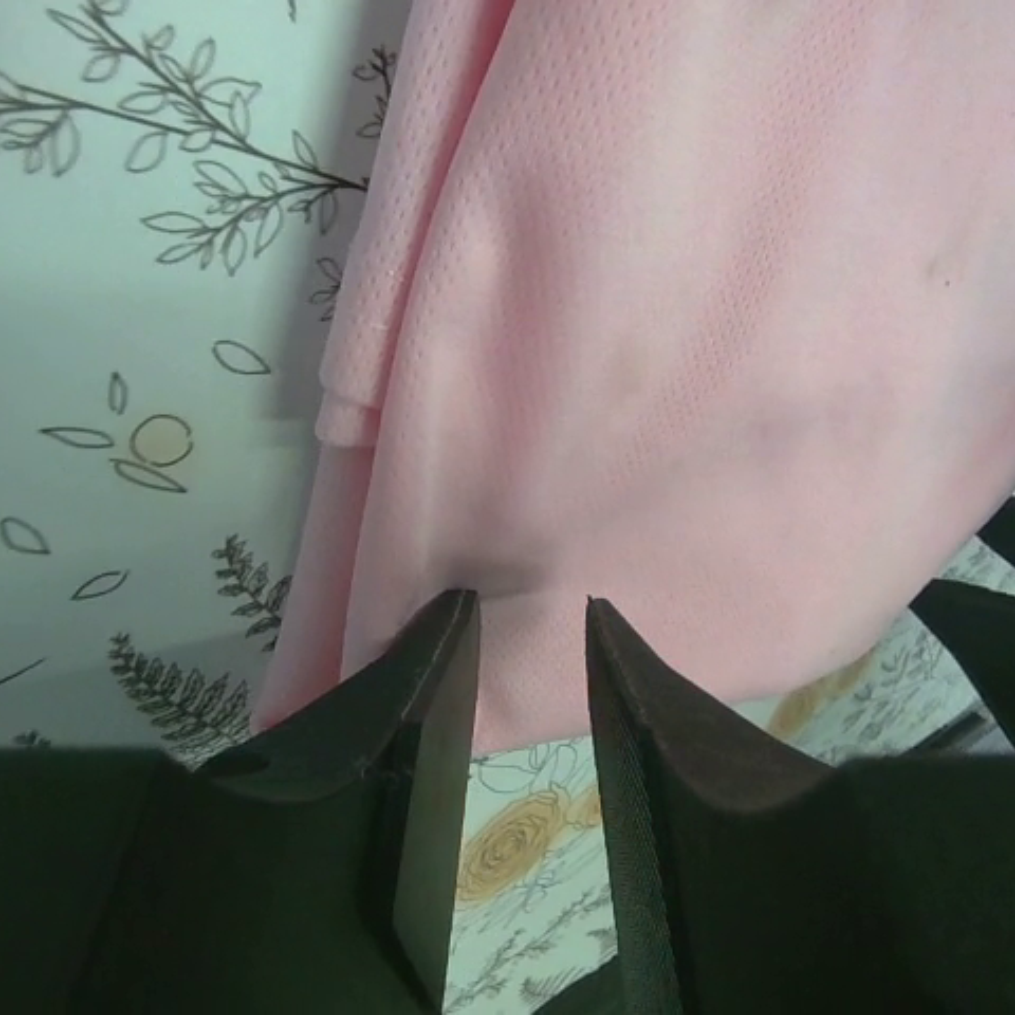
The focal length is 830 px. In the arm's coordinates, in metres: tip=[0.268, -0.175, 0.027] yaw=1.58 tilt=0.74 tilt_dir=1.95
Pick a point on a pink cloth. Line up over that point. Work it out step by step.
Pink cloth: pixel (734, 290)
Spot straight below the gripper: (522, 613)
Offset right in the image: about 0.041 m
Offset up in the image: about 0.053 m
Image right, in the arm's axes = (cos(yaw), sin(yaw)) = (cos(1.58), sin(1.58)) = (-0.009, 1.000)
Image up, in the arm's axes = (-sin(yaw), cos(yaw)) = (-1.000, -0.009)
Move = offset right * image right + offset up * image up = 0.041 * (-0.009, 1.000) + 0.053 * (-1.000, -0.009) = (-0.053, 0.041) m
Goal = tip + move = (0.268, -0.175) + (-0.053, 0.041) = (0.215, -0.134) m
Distance to move = sqrt((-0.053)^2 + 0.041^2) = 0.067 m
Lined up to begin with (within 0.02 m)? 0.067 >= 0.02, so no
